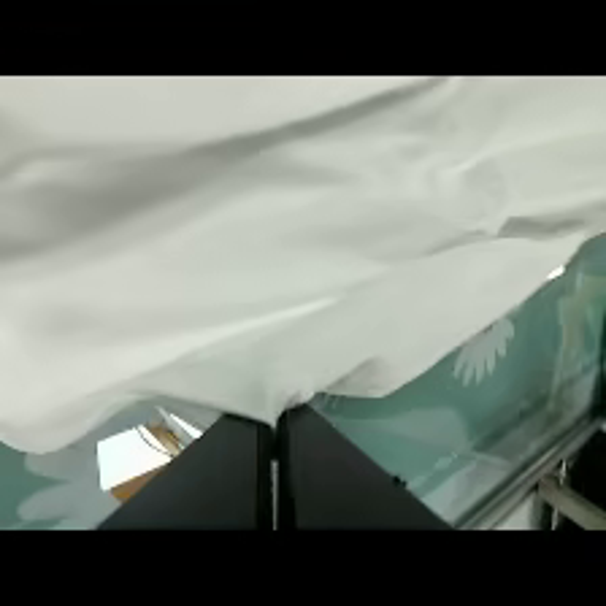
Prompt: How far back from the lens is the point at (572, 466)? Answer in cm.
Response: 66.6

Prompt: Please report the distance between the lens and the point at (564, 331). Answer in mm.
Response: 628

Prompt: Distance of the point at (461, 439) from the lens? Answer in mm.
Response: 523

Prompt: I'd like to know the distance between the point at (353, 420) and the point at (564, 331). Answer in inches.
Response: 12.4

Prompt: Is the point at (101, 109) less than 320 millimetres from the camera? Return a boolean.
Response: True

